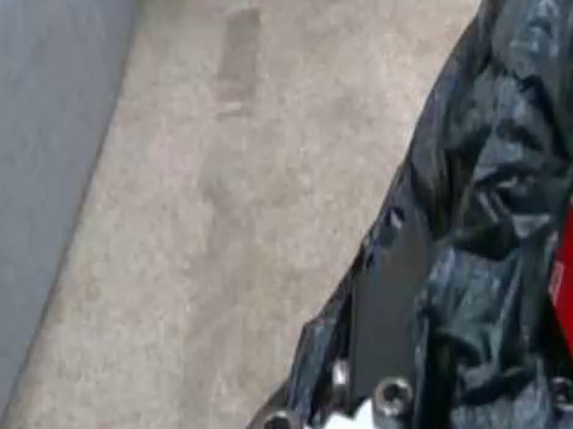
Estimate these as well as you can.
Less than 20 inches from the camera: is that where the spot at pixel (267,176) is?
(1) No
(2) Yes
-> (1)
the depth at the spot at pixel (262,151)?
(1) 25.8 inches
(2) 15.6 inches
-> (1)
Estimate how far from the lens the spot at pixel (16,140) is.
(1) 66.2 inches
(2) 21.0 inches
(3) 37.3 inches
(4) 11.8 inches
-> (2)
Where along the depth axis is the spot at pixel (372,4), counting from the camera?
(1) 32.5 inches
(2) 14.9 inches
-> (1)
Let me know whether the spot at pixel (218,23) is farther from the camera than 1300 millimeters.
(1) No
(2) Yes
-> (1)
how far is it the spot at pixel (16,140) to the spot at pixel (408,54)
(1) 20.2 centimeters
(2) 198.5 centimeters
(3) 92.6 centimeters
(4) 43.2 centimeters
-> (4)
